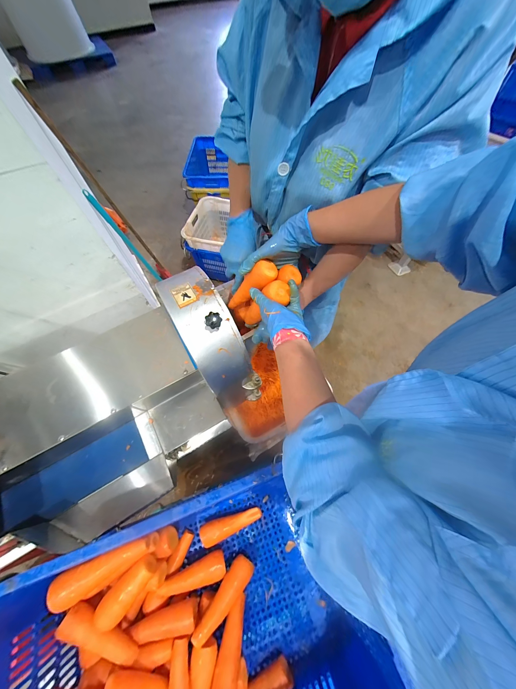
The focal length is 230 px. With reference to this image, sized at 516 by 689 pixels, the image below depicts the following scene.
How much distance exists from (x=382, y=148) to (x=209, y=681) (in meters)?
0.985

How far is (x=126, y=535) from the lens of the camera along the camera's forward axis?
1.198ft

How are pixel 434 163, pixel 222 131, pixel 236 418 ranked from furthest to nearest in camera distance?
1. pixel 236 418
2. pixel 222 131
3. pixel 434 163

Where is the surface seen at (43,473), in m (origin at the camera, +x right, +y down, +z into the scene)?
(-0.535, 0.321, 0.569)

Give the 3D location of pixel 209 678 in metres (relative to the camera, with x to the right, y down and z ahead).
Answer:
(-0.096, 0.659, 0.452)

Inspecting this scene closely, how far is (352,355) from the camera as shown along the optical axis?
147.3 centimetres

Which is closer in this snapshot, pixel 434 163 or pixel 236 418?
pixel 434 163

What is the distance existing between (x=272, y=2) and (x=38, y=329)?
3.630 feet

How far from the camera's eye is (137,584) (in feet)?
1.461

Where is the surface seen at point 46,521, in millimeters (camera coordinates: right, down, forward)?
(-484, 405, 522)

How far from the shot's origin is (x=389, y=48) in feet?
0.895

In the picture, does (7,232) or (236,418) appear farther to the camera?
(236,418)

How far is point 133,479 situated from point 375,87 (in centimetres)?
86.6

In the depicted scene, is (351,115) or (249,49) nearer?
(351,115)

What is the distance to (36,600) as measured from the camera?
0.411m

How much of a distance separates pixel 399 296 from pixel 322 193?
161.8 cm

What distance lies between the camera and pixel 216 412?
2.118 feet

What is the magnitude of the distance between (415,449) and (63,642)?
2.386ft

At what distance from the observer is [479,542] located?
12.8 centimetres

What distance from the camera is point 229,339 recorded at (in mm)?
542

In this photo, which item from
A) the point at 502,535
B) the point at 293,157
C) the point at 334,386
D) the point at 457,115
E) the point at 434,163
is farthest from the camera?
the point at 334,386

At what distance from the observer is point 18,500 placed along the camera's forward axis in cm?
53.9

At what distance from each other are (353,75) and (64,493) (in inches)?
37.40
